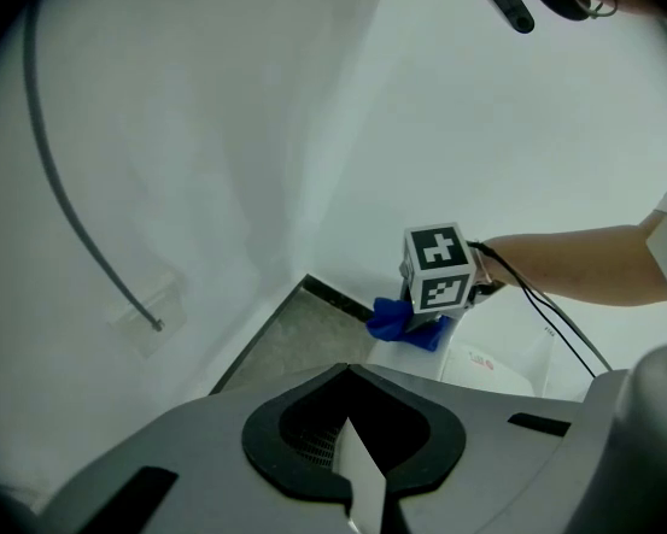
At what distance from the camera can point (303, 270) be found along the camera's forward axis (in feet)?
2.51

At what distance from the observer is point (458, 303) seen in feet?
0.62

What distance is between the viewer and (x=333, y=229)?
2.178ft

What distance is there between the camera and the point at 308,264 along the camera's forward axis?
2.513ft

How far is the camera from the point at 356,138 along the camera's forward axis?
49.5cm

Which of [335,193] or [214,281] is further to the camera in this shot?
[335,193]

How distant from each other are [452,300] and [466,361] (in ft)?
0.51

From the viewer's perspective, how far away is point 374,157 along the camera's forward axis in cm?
51.1

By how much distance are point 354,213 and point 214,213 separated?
0.49m

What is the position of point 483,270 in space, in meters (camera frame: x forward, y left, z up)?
(0.184, -0.183, -0.002)

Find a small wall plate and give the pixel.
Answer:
(161, 335)

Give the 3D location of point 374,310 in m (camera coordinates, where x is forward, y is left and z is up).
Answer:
(0.323, -0.075, -0.080)

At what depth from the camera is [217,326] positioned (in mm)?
321

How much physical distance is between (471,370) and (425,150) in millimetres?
568

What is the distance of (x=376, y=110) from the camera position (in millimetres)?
442

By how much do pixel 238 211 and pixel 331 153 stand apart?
0.973 ft

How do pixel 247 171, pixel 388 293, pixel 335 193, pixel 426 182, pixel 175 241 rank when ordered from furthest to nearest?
pixel 388 293 → pixel 335 193 → pixel 426 182 → pixel 247 171 → pixel 175 241

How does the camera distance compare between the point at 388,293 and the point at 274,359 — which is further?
the point at 388,293
